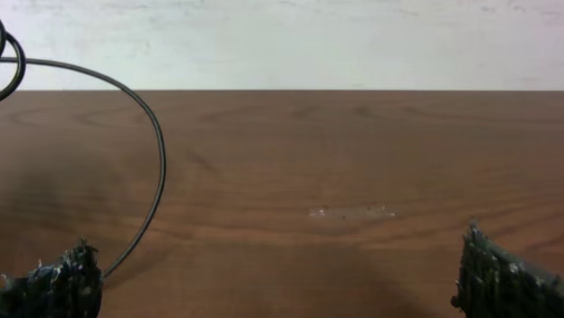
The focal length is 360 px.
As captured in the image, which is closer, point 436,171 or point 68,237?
point 68,237

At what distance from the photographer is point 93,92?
62.9 cm

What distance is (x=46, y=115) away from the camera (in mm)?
562

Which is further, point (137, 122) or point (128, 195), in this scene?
point (137, 122)

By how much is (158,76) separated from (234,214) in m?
0.351

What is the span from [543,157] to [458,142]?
88 mm

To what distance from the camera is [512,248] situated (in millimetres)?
308

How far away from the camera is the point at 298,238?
0.327 meters

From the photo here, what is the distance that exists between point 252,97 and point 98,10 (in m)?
0.273

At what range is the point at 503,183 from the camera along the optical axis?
379 mm

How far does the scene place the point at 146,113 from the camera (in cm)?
54.7

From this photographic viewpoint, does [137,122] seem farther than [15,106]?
No

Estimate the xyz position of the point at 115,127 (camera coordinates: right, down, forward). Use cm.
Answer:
(-24.2, -4.5, 51.6)

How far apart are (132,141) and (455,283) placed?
0.409m

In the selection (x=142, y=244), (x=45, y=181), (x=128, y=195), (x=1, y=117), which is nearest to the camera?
(x=142, y=244)

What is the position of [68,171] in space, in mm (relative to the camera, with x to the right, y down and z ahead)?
(-258, 15, 428)

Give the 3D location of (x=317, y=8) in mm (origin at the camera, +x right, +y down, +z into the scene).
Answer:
(53, -228, 541)

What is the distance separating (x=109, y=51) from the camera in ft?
1.898

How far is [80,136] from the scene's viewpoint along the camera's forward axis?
0.498 metres

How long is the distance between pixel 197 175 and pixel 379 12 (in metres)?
0.367

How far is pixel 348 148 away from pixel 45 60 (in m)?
0.510

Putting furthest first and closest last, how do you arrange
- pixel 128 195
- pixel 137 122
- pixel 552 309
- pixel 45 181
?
1. pixel 137 122
2. pixel 45 181
3. pixel 128 195
4. pixel 552 309

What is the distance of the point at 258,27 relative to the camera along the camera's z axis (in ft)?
1.822
